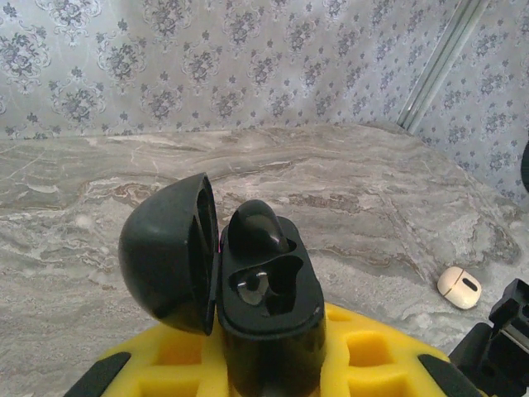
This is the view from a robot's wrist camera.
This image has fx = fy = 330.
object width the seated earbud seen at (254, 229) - 1.3 cm
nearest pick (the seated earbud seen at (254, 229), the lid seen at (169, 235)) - The lid
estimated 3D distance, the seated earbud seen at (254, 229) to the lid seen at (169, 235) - 2.5 cm
